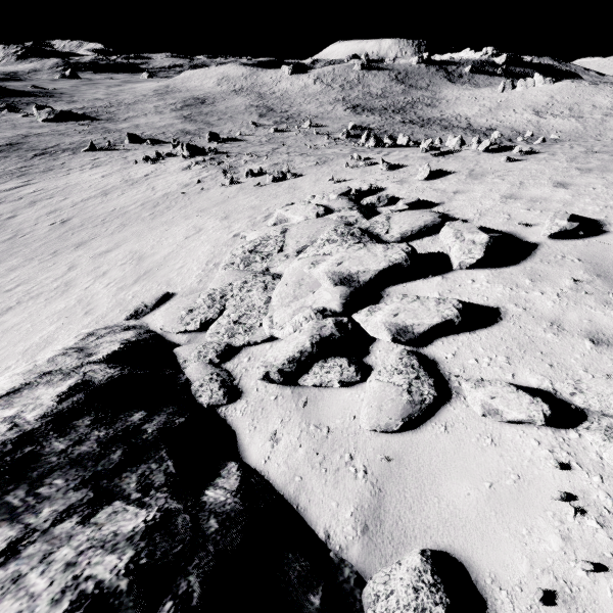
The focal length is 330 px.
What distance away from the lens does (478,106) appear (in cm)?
6759

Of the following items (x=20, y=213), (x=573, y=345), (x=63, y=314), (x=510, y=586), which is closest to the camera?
(x=510, y=586)

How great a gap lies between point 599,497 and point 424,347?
1.98 metres

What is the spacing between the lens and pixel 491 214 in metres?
6.50

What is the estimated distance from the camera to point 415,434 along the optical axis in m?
3.07

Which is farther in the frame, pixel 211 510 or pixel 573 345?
pixel 573 345

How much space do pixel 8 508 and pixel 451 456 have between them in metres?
3.62

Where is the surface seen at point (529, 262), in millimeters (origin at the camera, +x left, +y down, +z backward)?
(-3280, -645, -4733)

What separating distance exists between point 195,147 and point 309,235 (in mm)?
28561

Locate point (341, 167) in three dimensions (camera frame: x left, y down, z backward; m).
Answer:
(-1.57, -6.09, -14.45)

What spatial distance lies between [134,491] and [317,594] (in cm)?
172

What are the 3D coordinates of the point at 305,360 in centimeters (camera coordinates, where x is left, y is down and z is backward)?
(0, 67, -405)

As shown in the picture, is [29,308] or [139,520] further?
[29,308]

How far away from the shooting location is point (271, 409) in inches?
154

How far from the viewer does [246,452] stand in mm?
3521

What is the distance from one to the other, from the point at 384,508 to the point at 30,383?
4541 mm

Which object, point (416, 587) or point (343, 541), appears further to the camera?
point (343, 541)

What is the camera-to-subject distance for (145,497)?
9.04ft

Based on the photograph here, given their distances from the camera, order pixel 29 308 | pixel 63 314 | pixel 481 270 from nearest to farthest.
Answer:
pixel 481 270, pixel 63 314, pixel 29 308

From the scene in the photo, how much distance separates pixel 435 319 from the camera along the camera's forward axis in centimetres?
386

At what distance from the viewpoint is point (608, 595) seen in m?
1.88

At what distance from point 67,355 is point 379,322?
14.9 feet

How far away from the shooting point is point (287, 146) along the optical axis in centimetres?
3401
